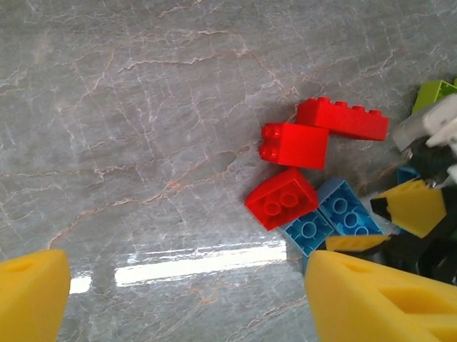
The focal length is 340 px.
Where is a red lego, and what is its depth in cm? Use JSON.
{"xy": [286, 195], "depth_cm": 26.7}
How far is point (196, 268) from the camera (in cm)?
27.9
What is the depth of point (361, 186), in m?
0.303
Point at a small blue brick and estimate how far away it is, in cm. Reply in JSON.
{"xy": [339, 206], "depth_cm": 27.9}
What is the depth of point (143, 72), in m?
0.263
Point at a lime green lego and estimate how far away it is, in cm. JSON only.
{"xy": [433, 90], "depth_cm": 29.0}
